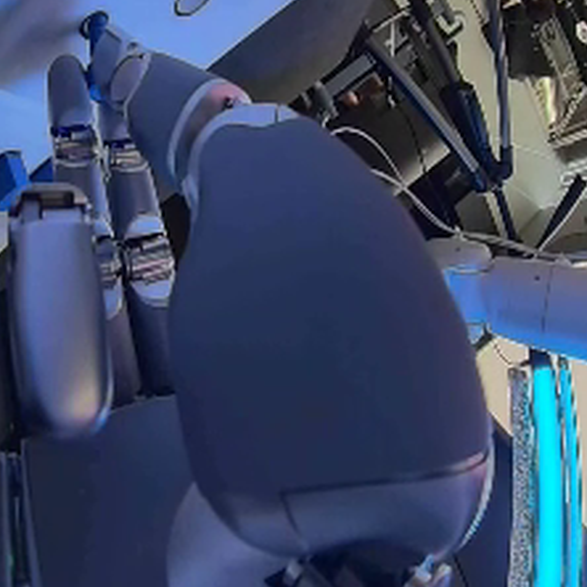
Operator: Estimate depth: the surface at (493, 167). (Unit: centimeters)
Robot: About 66cm
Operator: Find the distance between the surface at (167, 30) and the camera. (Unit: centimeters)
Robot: About 14cm
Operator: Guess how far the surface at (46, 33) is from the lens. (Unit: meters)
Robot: About 0.09m
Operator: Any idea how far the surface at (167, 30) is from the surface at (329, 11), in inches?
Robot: About 9in
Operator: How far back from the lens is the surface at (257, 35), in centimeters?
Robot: About 24cm
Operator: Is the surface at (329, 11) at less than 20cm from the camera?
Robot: Nope
